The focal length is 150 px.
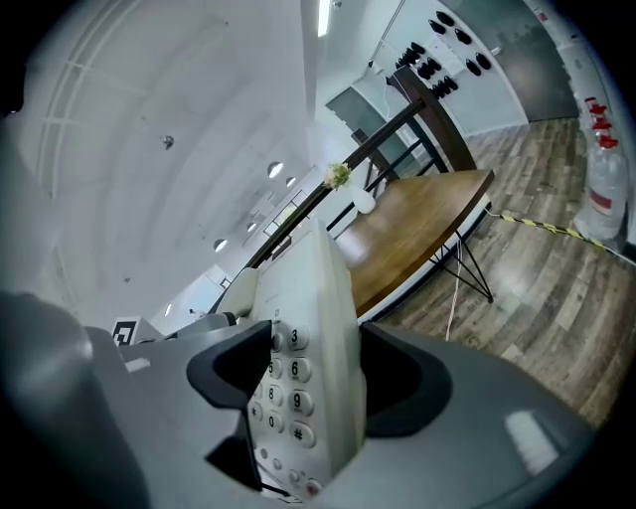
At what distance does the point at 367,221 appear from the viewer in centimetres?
89.6

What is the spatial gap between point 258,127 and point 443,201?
4857mm

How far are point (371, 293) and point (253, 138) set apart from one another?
5.146 meters

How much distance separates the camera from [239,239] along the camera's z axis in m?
5.546

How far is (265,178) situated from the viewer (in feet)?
15.424

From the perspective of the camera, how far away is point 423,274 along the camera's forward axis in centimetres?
124.5

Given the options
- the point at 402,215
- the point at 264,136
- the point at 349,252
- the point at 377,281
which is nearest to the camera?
the point at 377,281

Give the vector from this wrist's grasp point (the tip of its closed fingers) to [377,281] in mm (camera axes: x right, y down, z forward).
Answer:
(204, 45, 365)

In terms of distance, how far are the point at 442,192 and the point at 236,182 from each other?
214.95 inches

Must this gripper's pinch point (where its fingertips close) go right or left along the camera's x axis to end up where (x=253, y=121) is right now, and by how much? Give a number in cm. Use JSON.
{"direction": "left", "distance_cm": 165.5}

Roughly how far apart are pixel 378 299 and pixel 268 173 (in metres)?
5.106

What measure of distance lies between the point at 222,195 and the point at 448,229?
19.036 feet

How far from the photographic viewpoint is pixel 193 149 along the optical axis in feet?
8.246

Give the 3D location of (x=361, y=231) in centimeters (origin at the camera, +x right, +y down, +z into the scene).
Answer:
(25.9, -12.5, 86.4)

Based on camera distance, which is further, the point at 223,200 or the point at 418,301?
the point at 223,200

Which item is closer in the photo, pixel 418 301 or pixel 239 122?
pixel 418 301

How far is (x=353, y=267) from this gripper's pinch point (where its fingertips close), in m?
0.569

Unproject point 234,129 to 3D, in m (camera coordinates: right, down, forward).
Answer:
(-2.102, -3.094, 2.875)

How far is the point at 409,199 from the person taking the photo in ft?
2.179

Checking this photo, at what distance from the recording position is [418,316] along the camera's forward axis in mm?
1079

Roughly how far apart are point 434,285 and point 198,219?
261.89 inches

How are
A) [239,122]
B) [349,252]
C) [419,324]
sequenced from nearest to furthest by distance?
[349,252] < [419,324] < [239,122]

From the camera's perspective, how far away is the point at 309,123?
3.157 m

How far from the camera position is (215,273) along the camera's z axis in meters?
5.829

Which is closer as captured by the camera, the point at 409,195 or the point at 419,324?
the point at 409,195

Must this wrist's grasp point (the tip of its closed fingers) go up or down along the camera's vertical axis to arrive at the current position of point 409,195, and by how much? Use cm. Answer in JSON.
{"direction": "up", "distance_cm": 35.1}

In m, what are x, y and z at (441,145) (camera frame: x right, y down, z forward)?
(1.234, -1.060, 1.046)
